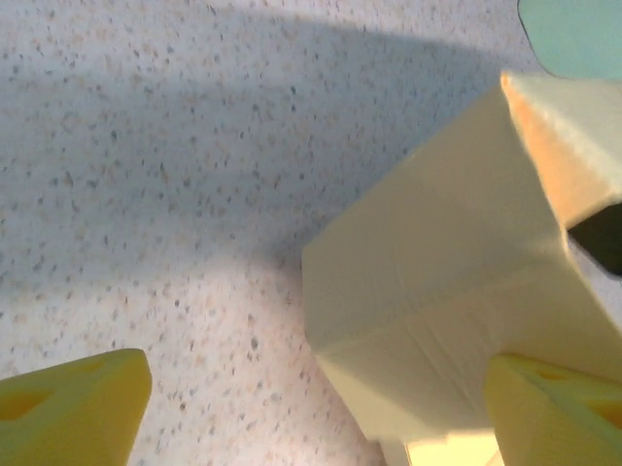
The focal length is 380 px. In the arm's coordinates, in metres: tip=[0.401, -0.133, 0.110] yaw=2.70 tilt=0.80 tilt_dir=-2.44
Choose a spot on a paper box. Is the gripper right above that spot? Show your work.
Paper box: at (448, 271)
Where the gripper would land: (237, 347)
Error right in the image ≈ 0.026 m
Error up in the image ≈ 0.024 m
Image right, in the arm's axes = (cos(yaw), sin(yaw)) = (cos(2.70), sin(2.70)) = (-0.904, 0.427)
Image up, in the arm's axes = (-sin(yaw), cos(yaw)) = (-0.427, -0.904)
Move = error right × image right + error up × image up = 0.026 × (-0.904, 0.427) + 0.024 × (-0.427, -0.904) = (-0.034, -0.011) m
Target = tip + move = (0.401, -0.133) + (-0.034, -0.011) = (0.367, -0.144) m
Length of the move = √((-0.034)² + (-0.011)²) = 0.036 m
Lined up (within 0.02 m)? 0.036 ≥ 0.02, so no
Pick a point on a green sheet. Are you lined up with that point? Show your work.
Green sheet: at (575, 34)
Where the gripper would land: (237, 347)
Error right in the image ≈ 0.284 m
Error up in the image ≈ 0.263 m
Image right, in the arm's axes = (cos(yaw), sin(yaw)) = (cos(2.70), sin(2.70)) = (-0.904, 0.427)
Image up, in the arm's axes = (-sin(yaw), cos(yaw)) = (-0.427, -0.904)
Move = error right × image right + error up × image up = 0.284 × (-0.904, 0.427) + 0.263 × (-0.427, -0.904) = (-0.369, -0.116) m
Target = tip + move = (0.401, -0.133) + (-0.369, -0.116) = (0.032, -0.249) m
Length of the move = √((-0.369)² + (-0.116)²) = 0.387 m
Lined up (within 0.02 m)? 0.387 ≥ 0.02, so no
